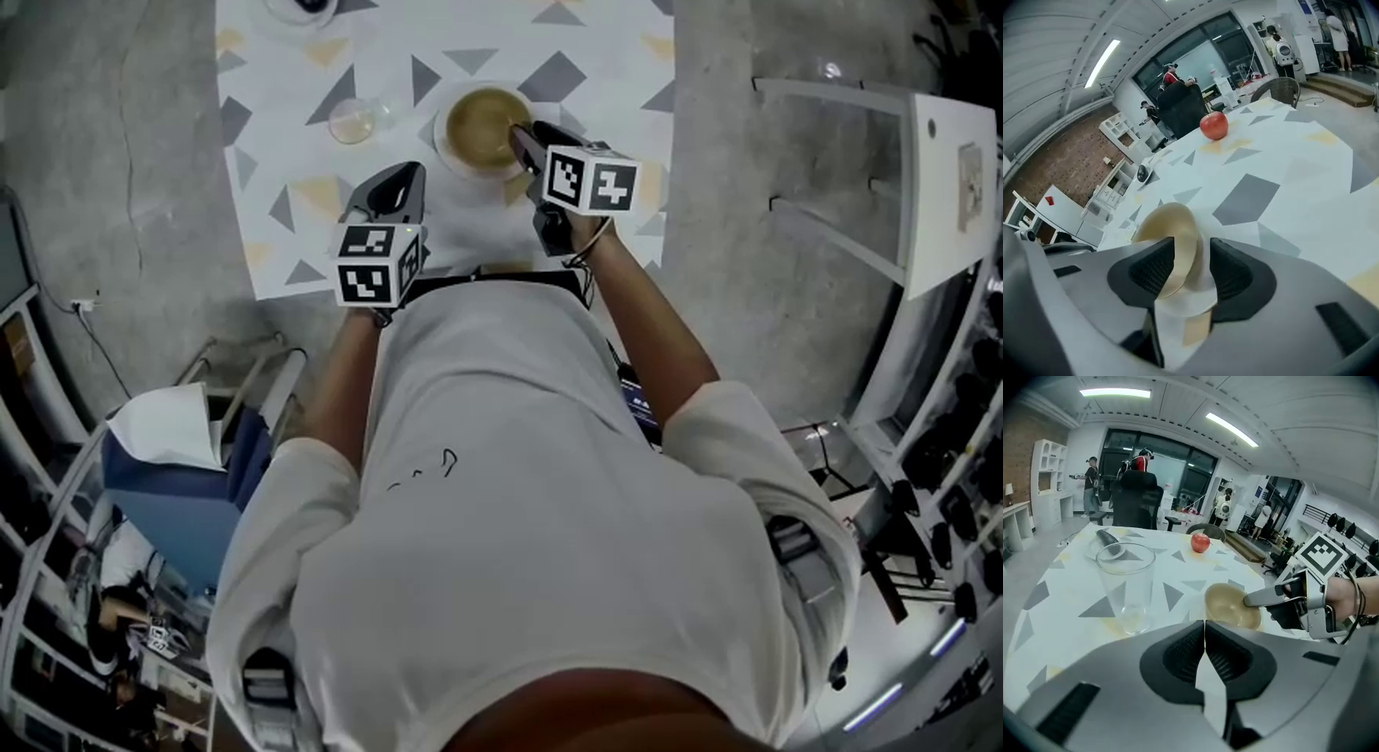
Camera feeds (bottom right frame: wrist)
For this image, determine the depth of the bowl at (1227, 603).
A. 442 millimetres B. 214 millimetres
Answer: B.
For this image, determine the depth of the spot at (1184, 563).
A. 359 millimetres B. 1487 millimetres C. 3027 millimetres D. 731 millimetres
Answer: A.
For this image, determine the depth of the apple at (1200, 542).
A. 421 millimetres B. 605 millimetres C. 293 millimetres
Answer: A.
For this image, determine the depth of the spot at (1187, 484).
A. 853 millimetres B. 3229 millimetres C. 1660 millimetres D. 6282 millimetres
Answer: B.
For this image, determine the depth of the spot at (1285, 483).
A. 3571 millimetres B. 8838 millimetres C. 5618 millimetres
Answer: A.
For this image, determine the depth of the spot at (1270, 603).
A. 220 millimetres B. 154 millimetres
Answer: B.
